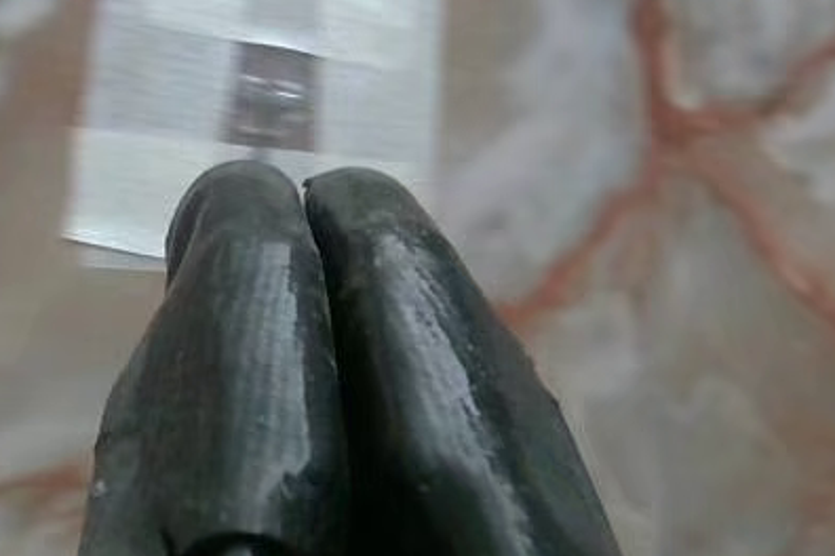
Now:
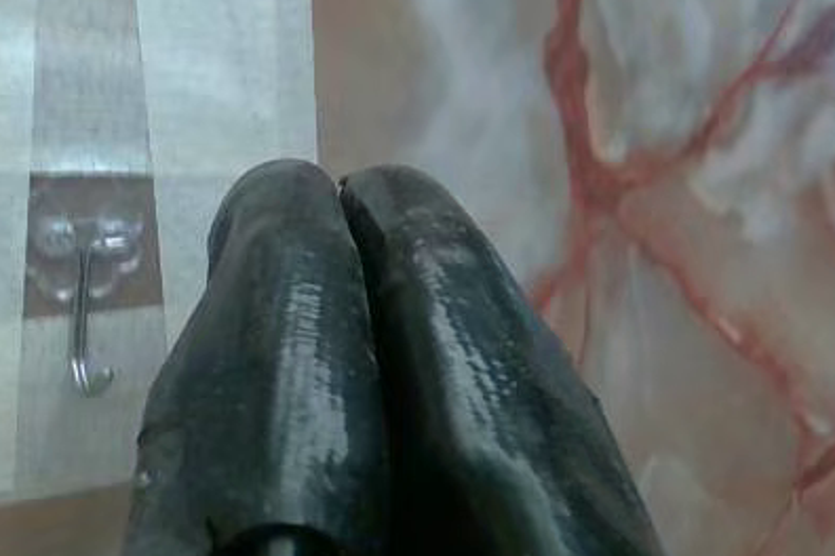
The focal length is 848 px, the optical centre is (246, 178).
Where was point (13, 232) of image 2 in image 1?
[219, 79]
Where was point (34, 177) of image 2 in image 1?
[240, 44]
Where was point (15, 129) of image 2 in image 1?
[232, 9]
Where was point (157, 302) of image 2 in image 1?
[312, 151]
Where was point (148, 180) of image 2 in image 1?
[314, 58]
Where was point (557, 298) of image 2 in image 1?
[627, 217]
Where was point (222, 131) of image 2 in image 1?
[370, 33]
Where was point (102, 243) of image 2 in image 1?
[279, 97]
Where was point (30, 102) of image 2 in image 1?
out of view
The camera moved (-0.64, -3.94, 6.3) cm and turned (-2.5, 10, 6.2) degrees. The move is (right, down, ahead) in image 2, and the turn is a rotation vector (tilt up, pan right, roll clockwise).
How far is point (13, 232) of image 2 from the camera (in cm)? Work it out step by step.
Match in image 1: (219, 79)
Lens distortion: small
With the camera's turn undone = (219, 79) rotated by (2.5, -10, -6.2) degrees = (55, 50)
Shift in y = 50 − 232 = -182 px
Pixels from centre = 50 − 178 = -128 px
Depth = (focal length × move down − pixels from centre × move ahead) ÷ shift = (848 × (-3.94) − (-128) × 6.3) ÷ (-182) = (-3341.12 − (-806.4)) ÷ (-182) = -2534.72 ÷ (-182) = 13.9 cm
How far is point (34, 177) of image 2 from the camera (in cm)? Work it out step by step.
Match in image 1: (240, 44)
Lens distortion: small
With the camera's turn undone = (240, 44) rotated by (2.5, -10, -6.2) degrees = (73, 13)
Shift in y = 13 − 177 = -164 px
Pixels from centre = 13 − 178 = -165 px
Depth = (focal length × move down − pixels from centre × move ahead) ÷ shift = (848 × (-3.94) − (-165) × 6.3) ÷ (-164) = (-3341.12 − (-1039.5)) ÷ (-164) = -2301.62 ÷ (-164) = 14.0 cm
